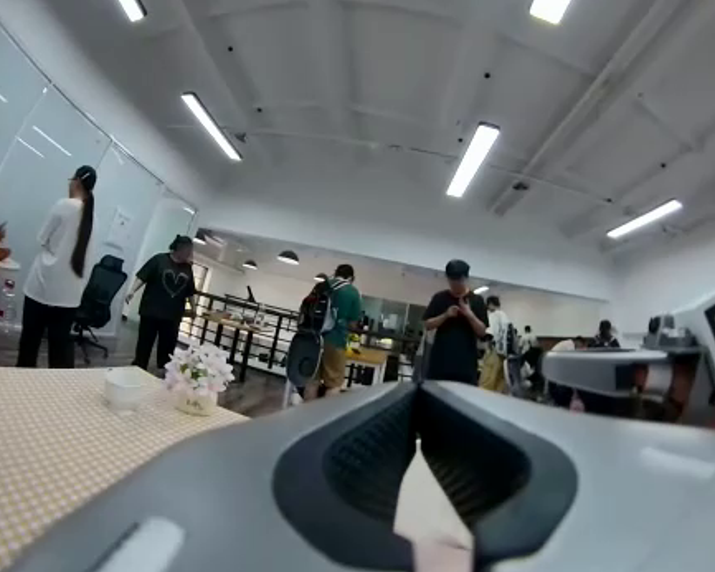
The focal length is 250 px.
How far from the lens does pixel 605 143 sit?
172.2 cm

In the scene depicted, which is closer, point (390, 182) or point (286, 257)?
point (390, 182)

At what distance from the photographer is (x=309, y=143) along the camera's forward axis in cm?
373.1

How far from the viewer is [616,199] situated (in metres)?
2.37

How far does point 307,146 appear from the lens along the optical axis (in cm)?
383.2

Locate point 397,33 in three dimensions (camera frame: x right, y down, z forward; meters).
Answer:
(0.262, -2.449, 1.712)

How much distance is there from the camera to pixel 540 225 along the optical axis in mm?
3739

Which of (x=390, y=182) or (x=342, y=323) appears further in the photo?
(x=390, y=182)

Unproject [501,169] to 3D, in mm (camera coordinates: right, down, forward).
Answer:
(1525, -1259, 2211)

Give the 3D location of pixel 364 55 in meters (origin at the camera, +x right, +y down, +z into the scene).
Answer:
(-0.047, -2.458, 2.051)

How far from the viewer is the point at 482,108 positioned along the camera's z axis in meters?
2.15

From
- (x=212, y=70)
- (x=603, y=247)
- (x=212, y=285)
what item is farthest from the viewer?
(x=212, y=285)

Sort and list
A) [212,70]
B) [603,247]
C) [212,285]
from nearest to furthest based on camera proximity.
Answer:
[212,70]
[603,247]
[212,285]

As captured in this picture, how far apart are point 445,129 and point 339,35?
168.8 centimetres

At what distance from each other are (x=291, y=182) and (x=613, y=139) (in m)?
4.83

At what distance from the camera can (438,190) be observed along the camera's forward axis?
13.034 ft

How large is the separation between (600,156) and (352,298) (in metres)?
3.47

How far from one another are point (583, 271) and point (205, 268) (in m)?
8.38

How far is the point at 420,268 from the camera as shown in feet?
12.73

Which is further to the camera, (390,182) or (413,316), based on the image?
(413,316)

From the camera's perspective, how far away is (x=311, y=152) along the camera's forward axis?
13.102 ft

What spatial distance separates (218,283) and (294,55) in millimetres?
5075

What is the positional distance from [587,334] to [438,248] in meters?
4.10
